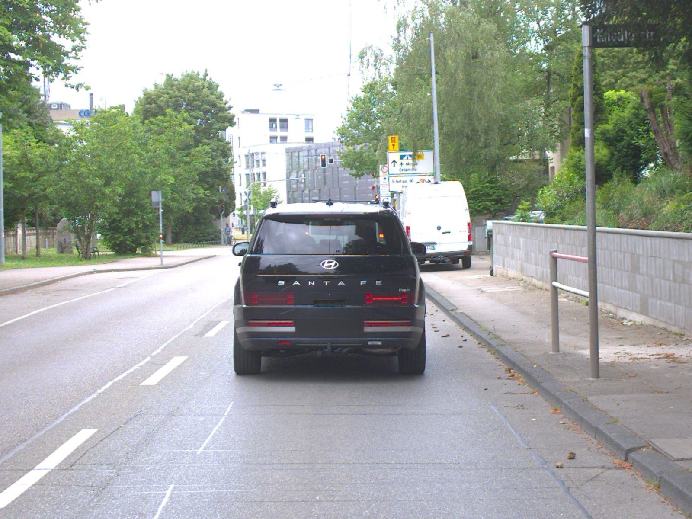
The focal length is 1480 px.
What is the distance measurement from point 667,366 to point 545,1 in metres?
45.0

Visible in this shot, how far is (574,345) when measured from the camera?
15.6m

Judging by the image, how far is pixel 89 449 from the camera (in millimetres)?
9464

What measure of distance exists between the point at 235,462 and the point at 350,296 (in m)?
4.62

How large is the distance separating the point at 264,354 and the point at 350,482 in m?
5.97

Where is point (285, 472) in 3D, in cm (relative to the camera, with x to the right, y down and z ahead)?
(-35, 122, 852)

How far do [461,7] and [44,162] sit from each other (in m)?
23.5

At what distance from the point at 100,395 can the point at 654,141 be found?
22.9m

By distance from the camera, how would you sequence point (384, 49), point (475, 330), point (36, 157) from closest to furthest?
point (475, 330) → point (384, 49) → point (36, 157)

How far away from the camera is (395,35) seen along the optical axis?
60.9 metres

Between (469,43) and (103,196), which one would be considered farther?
(103,196)

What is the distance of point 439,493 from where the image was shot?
783 cm

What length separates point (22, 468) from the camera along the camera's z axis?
28.7 ft

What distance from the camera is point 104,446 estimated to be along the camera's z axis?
957 centimetres

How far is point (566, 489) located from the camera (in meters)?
8.02

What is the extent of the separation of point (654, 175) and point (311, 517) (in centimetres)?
2732

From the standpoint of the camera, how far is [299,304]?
13.5 m

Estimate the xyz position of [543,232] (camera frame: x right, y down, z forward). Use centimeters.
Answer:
(396, -54, 2959)

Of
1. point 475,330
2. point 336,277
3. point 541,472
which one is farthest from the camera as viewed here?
point 475,330

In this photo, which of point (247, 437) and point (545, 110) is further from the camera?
point (545, 110)

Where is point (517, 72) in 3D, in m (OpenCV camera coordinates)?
(6.68, -7.23, 57.70)

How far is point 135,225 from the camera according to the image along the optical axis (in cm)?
7239

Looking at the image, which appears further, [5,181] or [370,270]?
[5,181]
